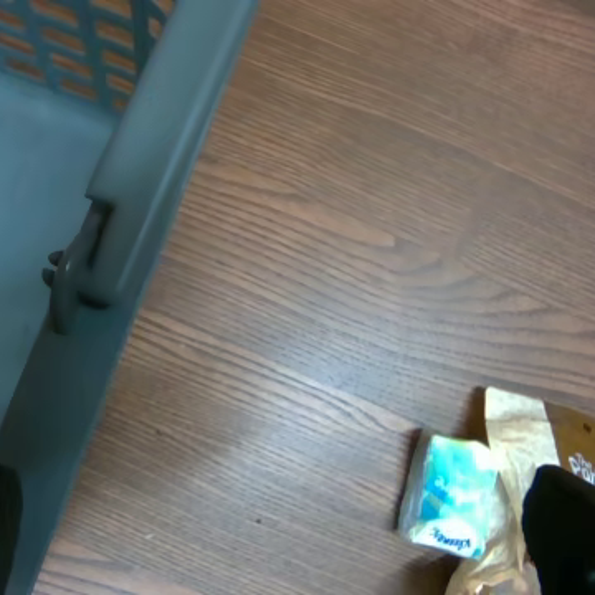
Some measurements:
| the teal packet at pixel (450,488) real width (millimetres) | 57 |
